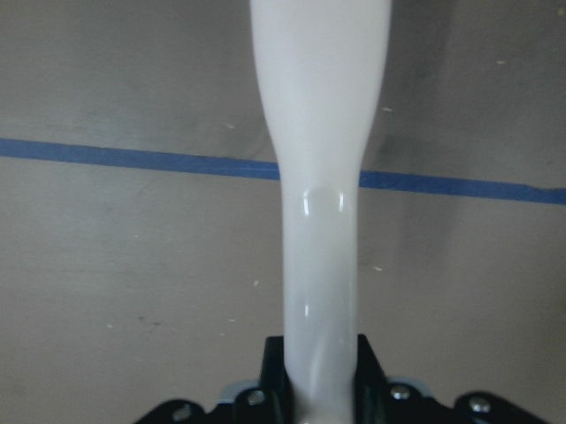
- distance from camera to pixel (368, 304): 26 cm.
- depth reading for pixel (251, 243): 24 cm.
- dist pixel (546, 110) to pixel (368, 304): 15 cm.
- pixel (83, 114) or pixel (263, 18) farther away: Pixel (83, 114).
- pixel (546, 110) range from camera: 21 cm.
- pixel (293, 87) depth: 12 cm.
